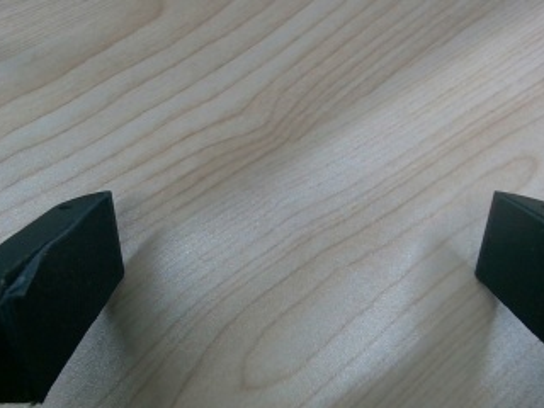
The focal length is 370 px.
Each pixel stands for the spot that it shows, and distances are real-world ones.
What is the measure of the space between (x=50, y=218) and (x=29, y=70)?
0.114 metres

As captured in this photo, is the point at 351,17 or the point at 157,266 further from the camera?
the point at 351,17

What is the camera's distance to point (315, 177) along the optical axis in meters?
0.144

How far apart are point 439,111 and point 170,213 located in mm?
119

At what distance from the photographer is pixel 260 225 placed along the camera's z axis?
135mm

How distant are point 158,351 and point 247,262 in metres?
0.040

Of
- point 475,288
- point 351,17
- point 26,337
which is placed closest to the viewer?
point 26,337

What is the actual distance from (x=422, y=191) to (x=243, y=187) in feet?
0.227

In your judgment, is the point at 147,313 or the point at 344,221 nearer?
the point at 147,313

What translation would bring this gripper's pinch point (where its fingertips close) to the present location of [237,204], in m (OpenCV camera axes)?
(-0.022, -0.007, 0.024)

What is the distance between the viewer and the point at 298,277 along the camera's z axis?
0.426 ft

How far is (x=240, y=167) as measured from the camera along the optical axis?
14.4cm

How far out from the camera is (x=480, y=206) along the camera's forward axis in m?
0.142

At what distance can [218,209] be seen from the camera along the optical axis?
137mm

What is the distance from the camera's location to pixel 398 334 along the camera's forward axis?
0.125 meters

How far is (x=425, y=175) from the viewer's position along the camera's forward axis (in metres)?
0.146

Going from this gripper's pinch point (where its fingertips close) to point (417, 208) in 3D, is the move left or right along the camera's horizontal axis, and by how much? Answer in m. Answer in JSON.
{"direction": "right", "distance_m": 0.047}

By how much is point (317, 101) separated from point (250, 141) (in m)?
0.035

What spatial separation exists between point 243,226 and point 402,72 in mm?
100

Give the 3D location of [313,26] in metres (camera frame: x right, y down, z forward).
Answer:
(0.019, -0.083, 0.172)

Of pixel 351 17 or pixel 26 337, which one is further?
pixel 351 17

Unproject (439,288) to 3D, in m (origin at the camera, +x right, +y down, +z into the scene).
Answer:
(0.059, 0.030, 0.130)

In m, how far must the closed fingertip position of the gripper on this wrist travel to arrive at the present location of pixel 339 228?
0.028

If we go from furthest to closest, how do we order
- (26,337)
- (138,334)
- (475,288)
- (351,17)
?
(351,17), (475,288), (138,334), (26,337)

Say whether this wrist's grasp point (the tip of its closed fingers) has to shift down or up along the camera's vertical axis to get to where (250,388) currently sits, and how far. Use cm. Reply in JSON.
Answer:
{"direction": "down", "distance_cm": 5.1}

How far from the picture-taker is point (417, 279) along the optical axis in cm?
13.1

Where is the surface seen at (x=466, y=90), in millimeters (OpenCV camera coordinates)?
(86, -50, 162)
